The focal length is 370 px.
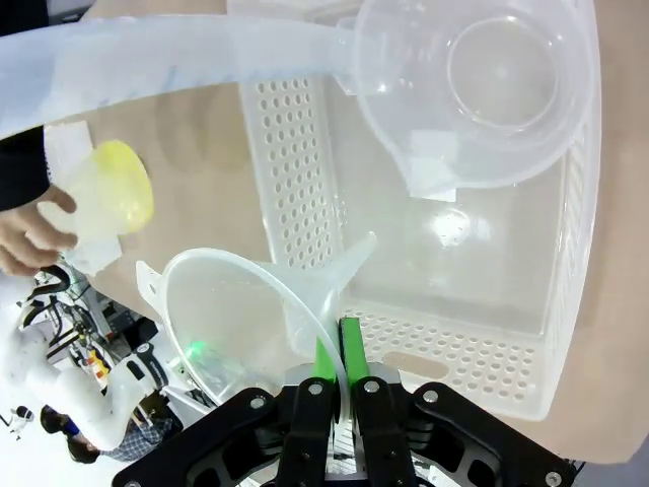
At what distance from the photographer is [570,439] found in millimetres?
279

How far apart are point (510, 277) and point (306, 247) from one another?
0.546 ft

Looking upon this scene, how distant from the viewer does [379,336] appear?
1.028 ft

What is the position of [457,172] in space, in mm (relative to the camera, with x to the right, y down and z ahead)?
(97, -56, 254)

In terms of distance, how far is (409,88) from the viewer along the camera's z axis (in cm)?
24.7

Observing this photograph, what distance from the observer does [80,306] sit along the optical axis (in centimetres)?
167.1

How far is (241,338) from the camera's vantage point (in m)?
0.178

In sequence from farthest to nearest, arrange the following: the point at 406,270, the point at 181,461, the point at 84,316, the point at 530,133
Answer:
the point at 84,316 → the point at 406,270 → the point at 530,133 → the point at 181,461

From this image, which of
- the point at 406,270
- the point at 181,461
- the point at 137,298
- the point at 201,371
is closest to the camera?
the point at 181,461

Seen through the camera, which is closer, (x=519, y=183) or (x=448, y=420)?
(x=448, y=420)

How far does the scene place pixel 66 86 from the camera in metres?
0.088

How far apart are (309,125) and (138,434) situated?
2454 mm

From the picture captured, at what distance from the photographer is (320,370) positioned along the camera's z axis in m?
0.116

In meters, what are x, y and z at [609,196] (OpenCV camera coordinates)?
(0.193, -0.036, 0.196)

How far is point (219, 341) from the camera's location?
17.6 cm

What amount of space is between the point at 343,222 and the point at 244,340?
175mm

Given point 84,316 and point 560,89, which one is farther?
point 84,316

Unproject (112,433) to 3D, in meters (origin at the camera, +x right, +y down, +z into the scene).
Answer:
(-0.524, 0.450, 0.715)

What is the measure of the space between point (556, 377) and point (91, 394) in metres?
0.899

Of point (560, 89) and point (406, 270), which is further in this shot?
point (406, 270)

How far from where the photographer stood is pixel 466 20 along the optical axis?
0.665 feet

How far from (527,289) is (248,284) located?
213 millimetres

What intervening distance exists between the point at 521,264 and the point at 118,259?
70.3cm
